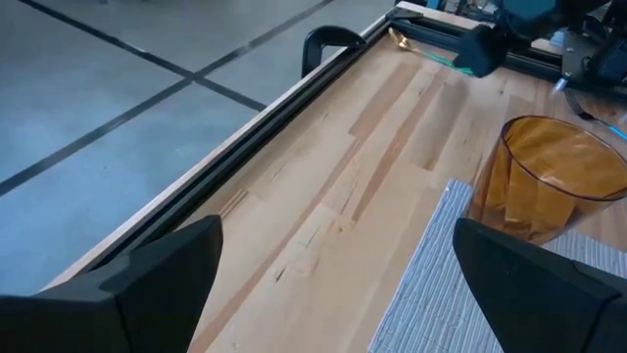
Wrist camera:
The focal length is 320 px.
Ignoring sideways offset, the amber cup at (571, 173) is ahead of the fingertips along the tool axis by 6.2 inches.
To reach the amber cup at (571, 173), the hand has to go right.
